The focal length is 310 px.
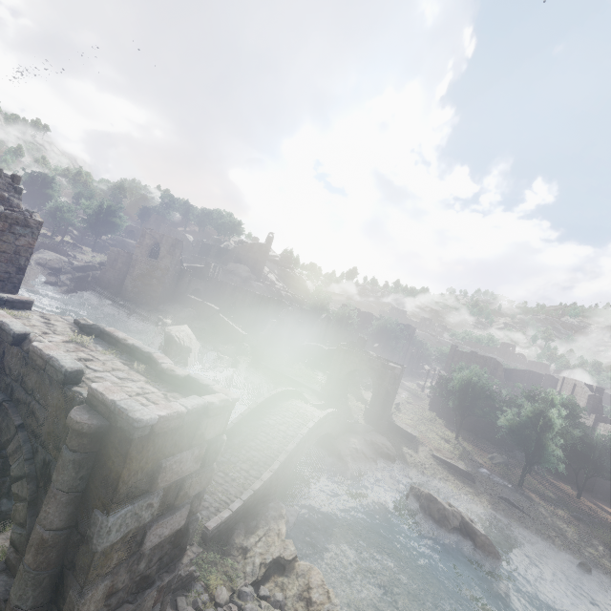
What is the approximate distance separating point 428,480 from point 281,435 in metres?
16.1

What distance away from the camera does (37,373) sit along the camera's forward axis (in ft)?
19.5

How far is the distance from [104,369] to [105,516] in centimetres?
311

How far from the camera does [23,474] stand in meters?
5.62

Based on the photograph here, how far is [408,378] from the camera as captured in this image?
79250mm

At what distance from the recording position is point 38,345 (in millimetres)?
6055

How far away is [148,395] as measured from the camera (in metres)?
6.22

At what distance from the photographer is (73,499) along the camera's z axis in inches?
191

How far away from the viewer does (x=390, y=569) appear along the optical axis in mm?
15938

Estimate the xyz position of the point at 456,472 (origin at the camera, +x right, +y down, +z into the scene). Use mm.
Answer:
(13985, 15397, 28234)

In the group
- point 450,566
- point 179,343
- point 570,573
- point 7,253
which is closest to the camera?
point 7,253

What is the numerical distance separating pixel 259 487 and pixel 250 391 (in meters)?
19.2

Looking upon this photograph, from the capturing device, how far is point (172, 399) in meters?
6.40

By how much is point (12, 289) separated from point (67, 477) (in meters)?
10.4

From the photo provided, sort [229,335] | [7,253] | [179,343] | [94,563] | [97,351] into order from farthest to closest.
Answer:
1. [229,335]
2. [179,343]
3. [7,253]
4. [97,351]
5. [94,563]

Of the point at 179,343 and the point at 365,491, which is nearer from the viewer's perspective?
the point at 365,491

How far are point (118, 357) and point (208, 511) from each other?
9.57 m

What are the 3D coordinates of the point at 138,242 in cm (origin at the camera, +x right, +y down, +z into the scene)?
(-2590, -987, 4750)

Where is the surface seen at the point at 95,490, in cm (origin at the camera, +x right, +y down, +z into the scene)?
(-331, 292, 482)

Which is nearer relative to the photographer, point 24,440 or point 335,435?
point 24,440

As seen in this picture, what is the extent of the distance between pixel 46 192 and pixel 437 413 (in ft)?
322

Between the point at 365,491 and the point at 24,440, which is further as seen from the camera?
the point at 365,491

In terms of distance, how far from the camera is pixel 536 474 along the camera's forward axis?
115 feet
